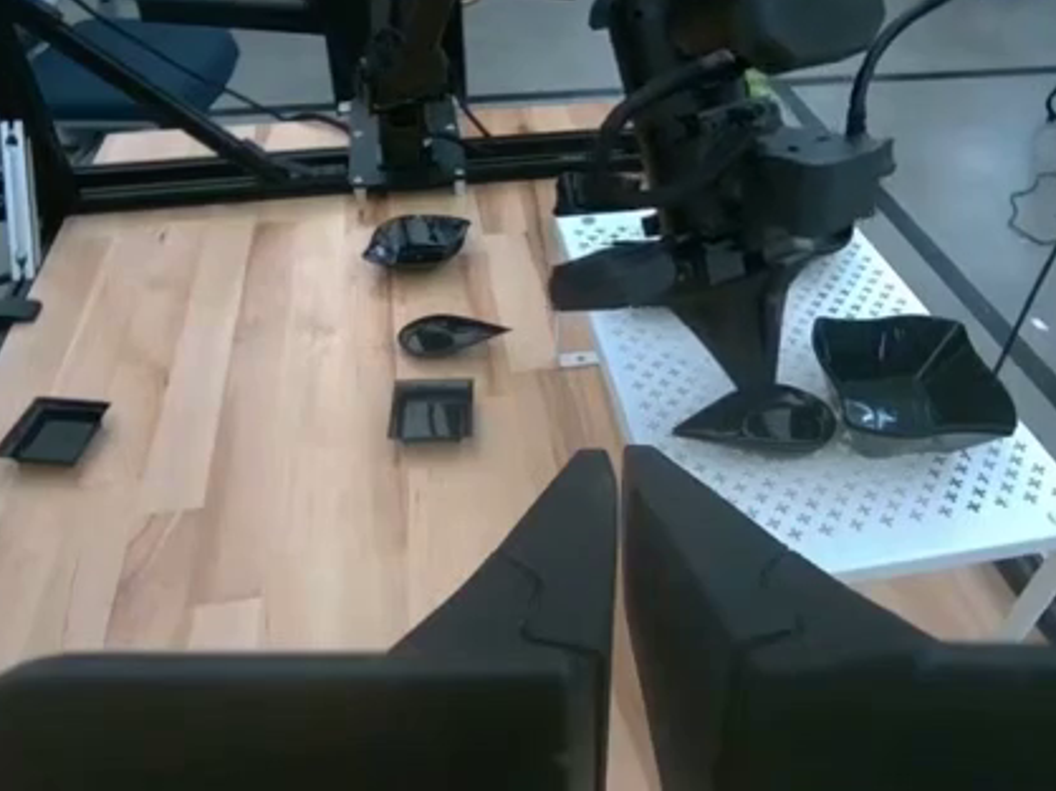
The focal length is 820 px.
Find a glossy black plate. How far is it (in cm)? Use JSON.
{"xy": [415, 243], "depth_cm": 76.7}
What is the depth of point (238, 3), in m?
1.178
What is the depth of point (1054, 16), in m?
3.827
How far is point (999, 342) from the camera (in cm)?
209.8
